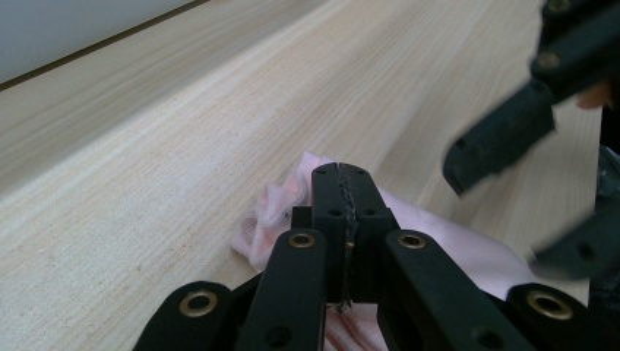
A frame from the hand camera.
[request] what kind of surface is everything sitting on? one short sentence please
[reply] it's a light surface with a wood-grain look.
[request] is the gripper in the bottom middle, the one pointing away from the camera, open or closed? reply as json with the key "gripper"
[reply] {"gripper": "closed"}
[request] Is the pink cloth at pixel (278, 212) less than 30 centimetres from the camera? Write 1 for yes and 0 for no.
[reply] 1
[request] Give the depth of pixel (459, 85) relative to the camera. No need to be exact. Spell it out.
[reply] Twenty centimetres
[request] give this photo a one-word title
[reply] robotics
